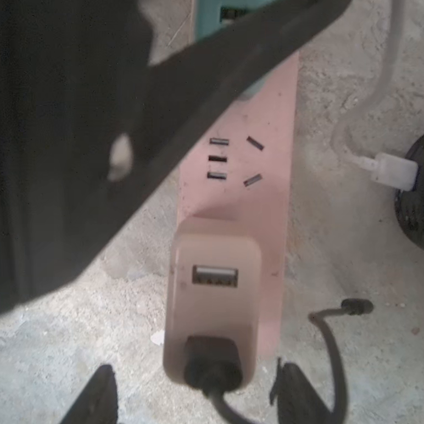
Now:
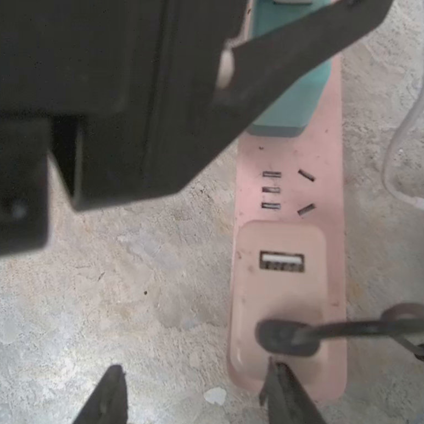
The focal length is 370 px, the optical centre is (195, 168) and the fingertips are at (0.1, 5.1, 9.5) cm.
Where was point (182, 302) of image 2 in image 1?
[128, 254]
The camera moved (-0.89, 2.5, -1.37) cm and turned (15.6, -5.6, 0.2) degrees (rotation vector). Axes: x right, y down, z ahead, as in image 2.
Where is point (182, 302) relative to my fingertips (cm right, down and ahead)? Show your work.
Match in image 1: (128, 254)
Lens distortion: small
Corrected for the turn = (128, 254) rotated by (-15.6, 5.6, -0.2) degrees = (160, 369)
Disparity in y = 369 - 302 = 67 px
Pixels from centre = 369 - 168 = 201 px
Depth = (focal length * move down - pixels from centre * move ahead) / disparity = (370 * 2.5 - 201 * (-1.37)) / 67 = (925 - (-275.37)) / 67 = 1200.37 / 67 = 17.9 cm
Right of the camera: about -0.7 cm
Down from the camera: about 6.0 cm
Offset = (right, down, depth) - fingertips = (-0.7, 6.0, 17.9) - (0.1, 5.1, 9.5) = (-0.8, 0.9, 8.4) cm
If I closed now, would that point be between the fingertips? no
